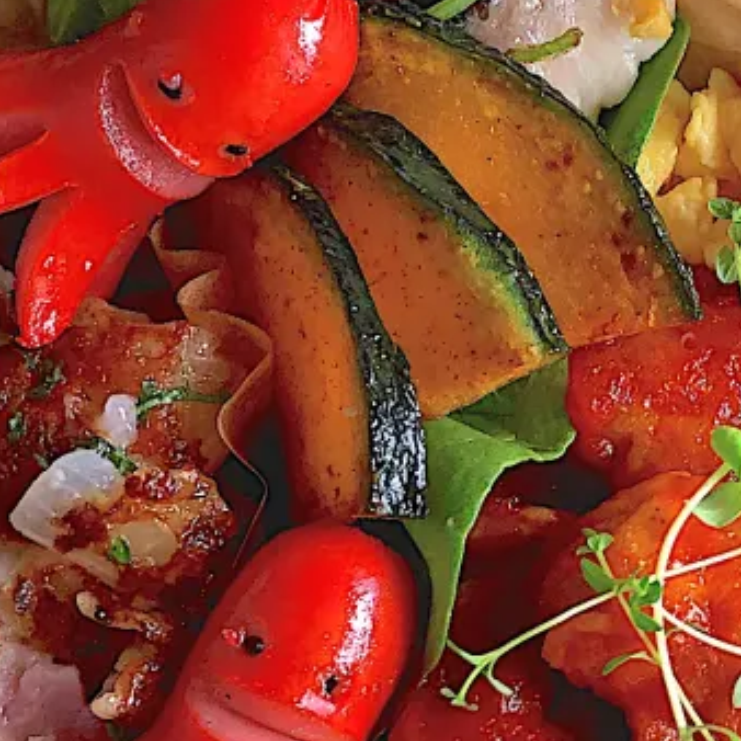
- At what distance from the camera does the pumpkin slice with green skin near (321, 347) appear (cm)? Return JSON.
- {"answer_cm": 24.3}
